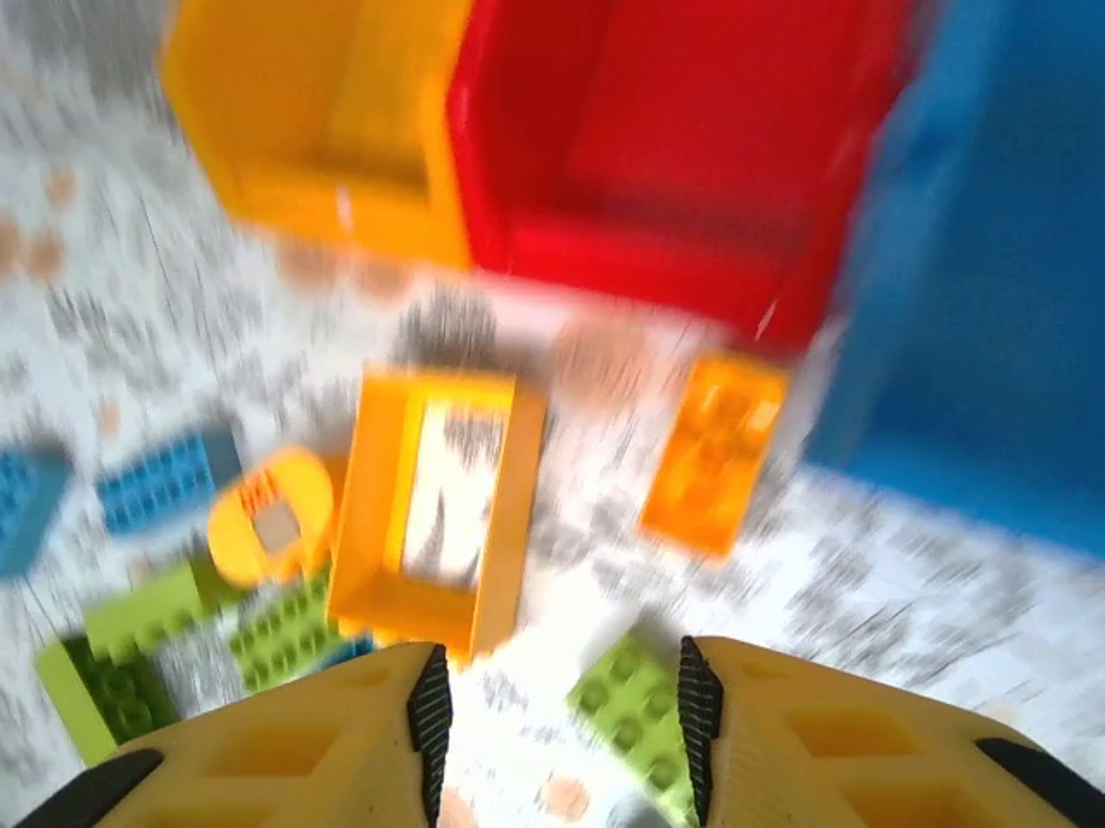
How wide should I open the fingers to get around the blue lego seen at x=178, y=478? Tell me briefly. Looks like 0.031 m.
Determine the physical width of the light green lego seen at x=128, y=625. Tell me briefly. Approximately 0.023 m.
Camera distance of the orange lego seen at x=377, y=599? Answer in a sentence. It's about 0.264 m away.
